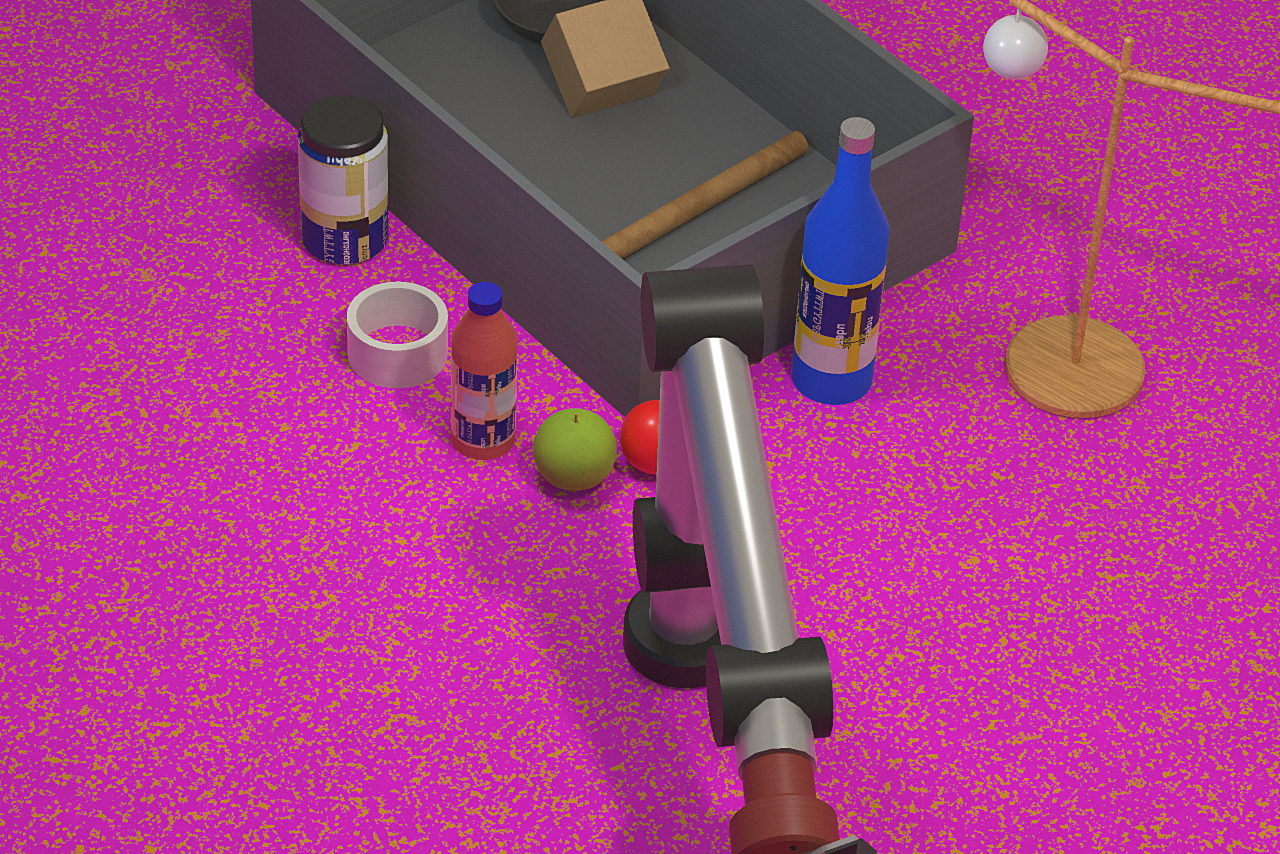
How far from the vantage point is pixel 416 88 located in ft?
11.451

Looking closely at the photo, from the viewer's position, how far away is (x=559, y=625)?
3246mm

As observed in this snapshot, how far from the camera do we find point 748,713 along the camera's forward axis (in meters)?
2.873

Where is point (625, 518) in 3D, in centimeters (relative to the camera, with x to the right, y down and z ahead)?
(-1.3, 8.2, 334.1)

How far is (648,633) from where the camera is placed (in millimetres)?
3196

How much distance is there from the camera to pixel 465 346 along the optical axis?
3.300m

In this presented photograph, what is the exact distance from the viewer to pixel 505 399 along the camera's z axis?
3343mm

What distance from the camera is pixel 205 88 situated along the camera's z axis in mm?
3743

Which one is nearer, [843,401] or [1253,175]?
[843,401]

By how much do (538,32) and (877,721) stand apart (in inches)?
36.11

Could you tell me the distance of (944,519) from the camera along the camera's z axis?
3.355 m

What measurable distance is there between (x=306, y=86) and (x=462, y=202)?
24.9 centimetres

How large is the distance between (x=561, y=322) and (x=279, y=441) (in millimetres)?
282

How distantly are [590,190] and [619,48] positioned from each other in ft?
0.485

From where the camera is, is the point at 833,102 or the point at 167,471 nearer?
the point at 167,471

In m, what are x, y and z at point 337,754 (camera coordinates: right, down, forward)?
(-0.253, 0.274, 3.133)

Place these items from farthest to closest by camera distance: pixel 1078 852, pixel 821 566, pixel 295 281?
1. pixel 295 281
2. pixel 821 566
3. pixel 1078 852
